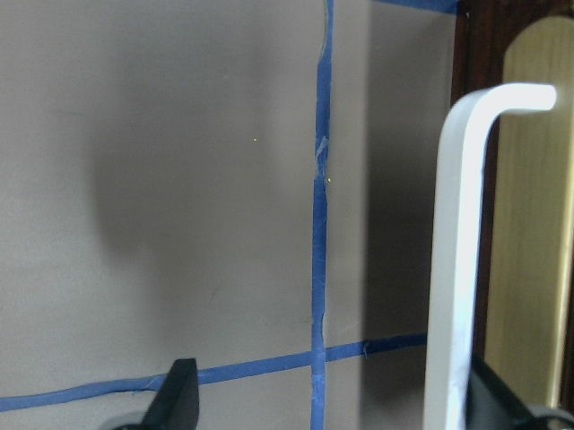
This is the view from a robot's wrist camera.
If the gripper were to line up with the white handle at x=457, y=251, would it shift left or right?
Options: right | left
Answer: right
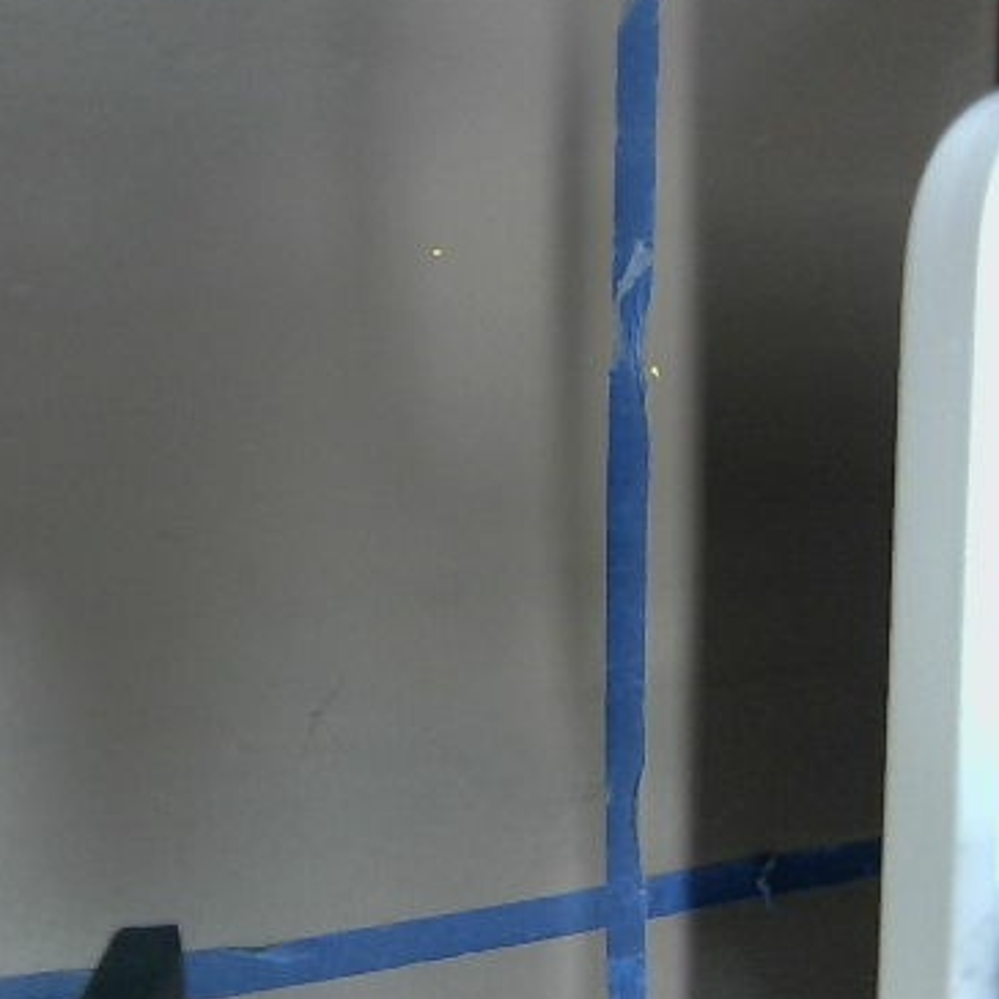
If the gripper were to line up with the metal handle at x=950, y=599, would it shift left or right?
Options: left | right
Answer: right
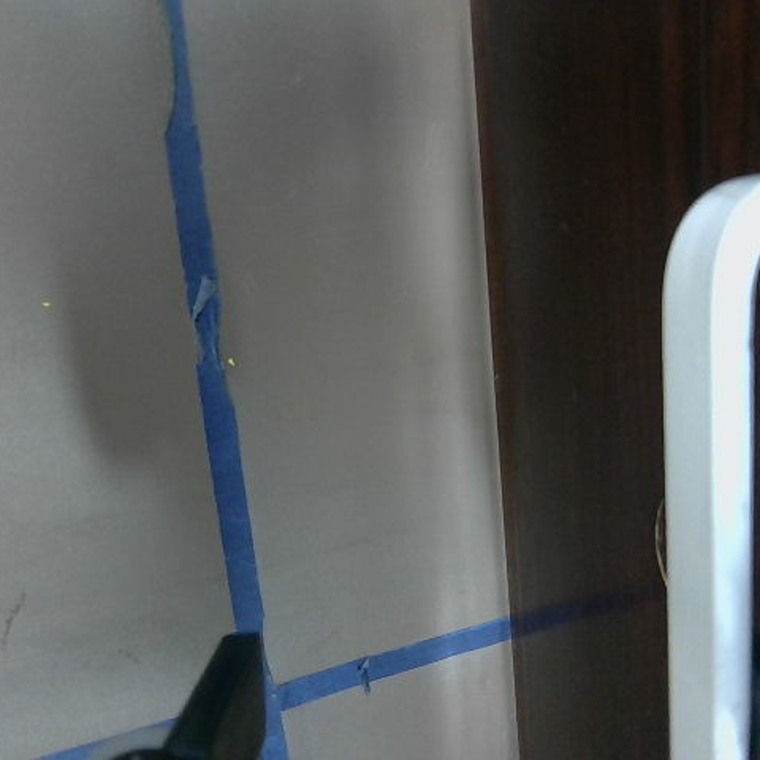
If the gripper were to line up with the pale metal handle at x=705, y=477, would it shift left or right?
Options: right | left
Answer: right
